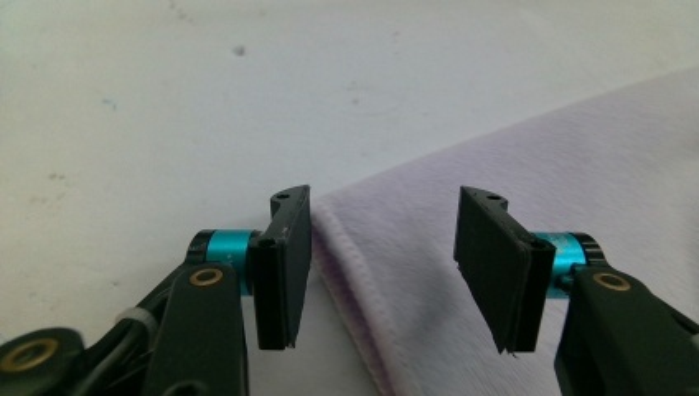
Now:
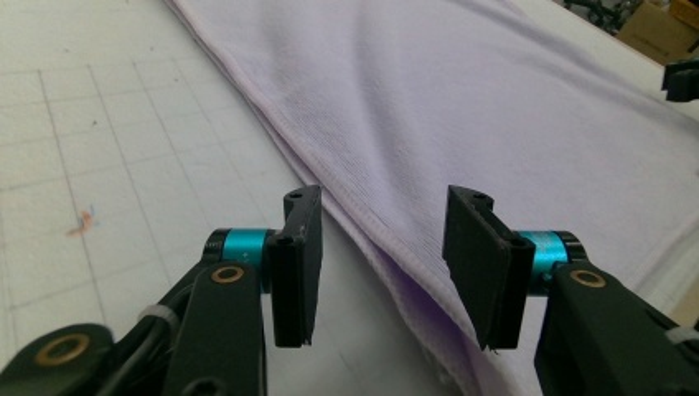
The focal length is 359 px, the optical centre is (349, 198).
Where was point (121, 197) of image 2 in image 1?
out of view
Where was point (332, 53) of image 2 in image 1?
hidden
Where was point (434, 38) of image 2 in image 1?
out of view
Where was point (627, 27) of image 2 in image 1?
out of view
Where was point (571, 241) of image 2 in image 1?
on the gripper
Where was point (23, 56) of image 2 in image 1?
out of view
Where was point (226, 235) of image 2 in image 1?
on the gripper
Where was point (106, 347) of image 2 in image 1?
on the gripper
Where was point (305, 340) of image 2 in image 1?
on the gripper
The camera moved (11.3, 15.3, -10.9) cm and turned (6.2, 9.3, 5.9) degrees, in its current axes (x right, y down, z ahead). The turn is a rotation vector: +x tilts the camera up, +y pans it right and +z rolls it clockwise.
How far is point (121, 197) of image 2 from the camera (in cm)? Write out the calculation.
In image 1: out of view, so can't triangulate
Estimated depth ≈ 13.5 cm
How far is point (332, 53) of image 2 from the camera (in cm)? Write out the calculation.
In image 1: hidden, so can't triangulate
Estimated depth ≈ 24.6 cm
